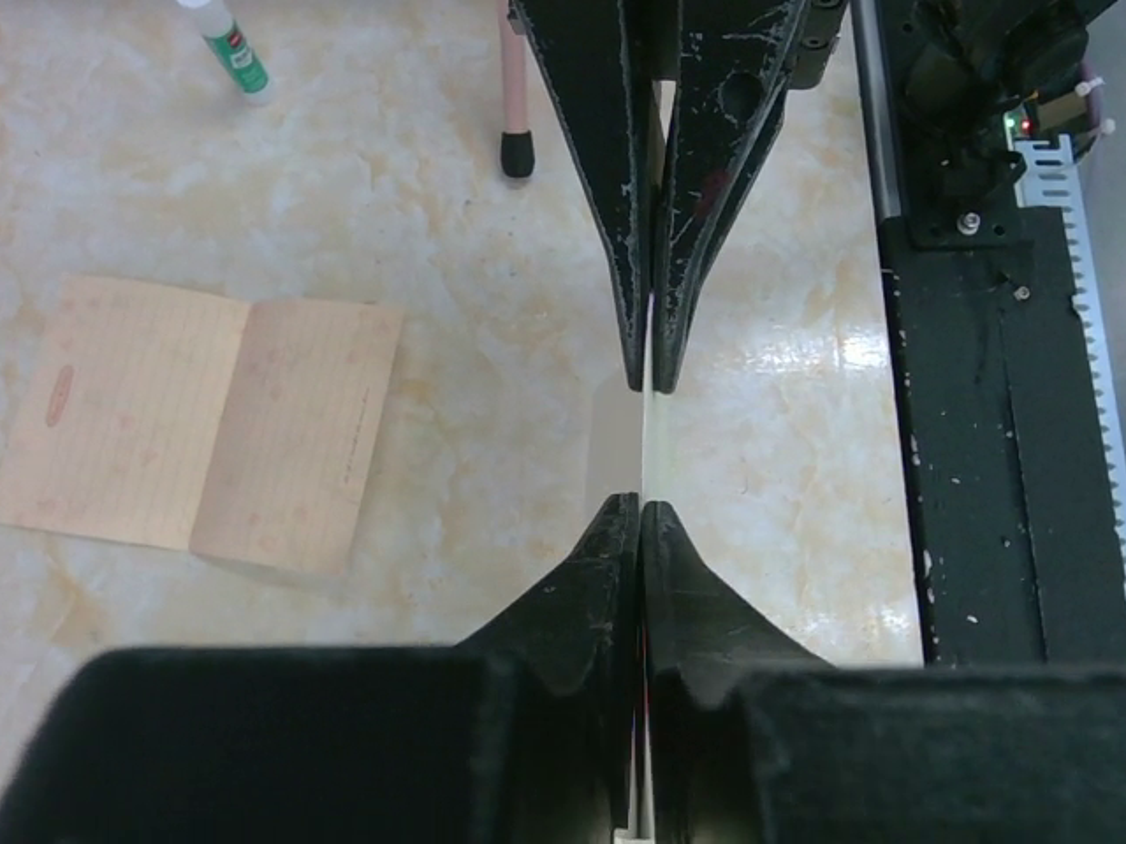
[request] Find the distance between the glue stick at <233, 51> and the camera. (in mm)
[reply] ~410 millimetres
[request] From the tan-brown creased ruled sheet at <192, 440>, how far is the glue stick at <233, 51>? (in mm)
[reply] ~212 millimetres
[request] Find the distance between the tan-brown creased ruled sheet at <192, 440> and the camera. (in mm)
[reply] ~408 millimetres
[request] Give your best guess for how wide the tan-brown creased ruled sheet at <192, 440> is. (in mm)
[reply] ~140 millimetres
